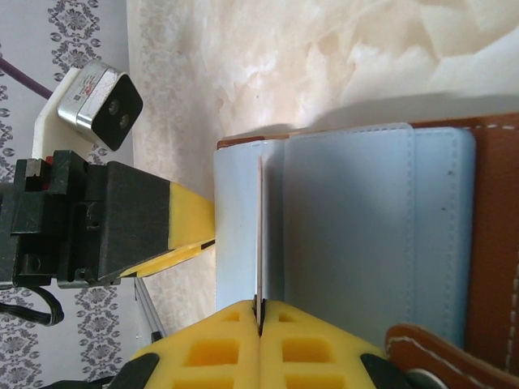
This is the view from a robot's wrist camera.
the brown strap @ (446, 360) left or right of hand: right
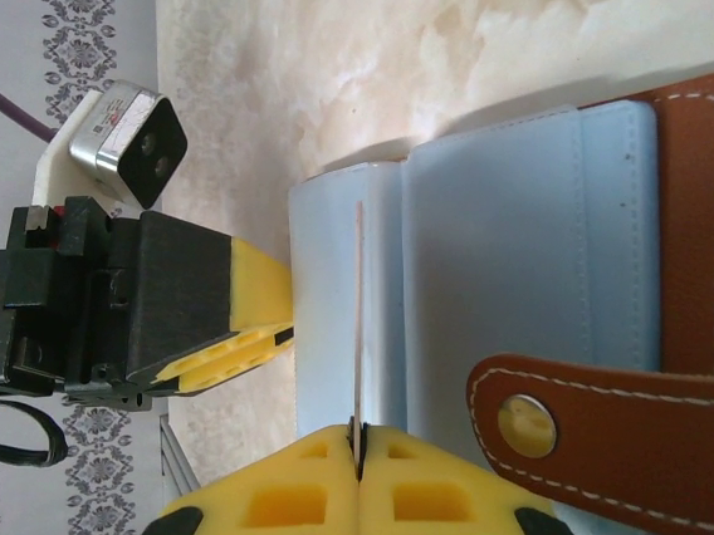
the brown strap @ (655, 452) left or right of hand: right
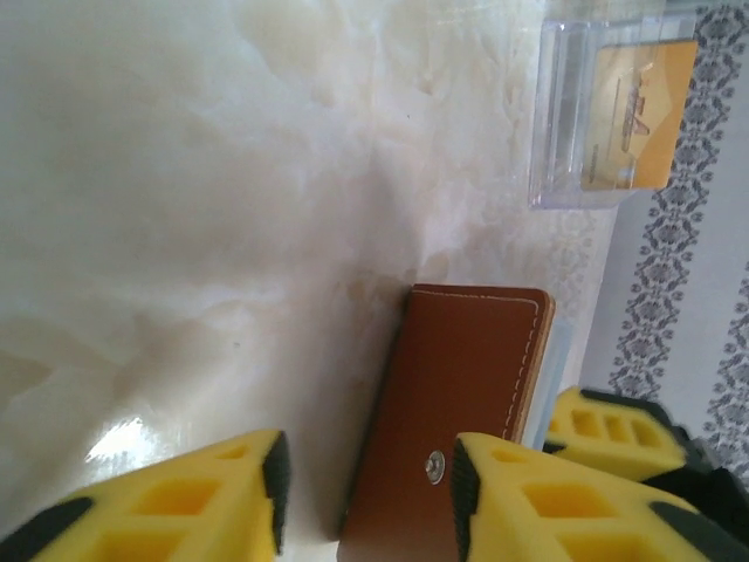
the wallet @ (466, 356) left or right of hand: right
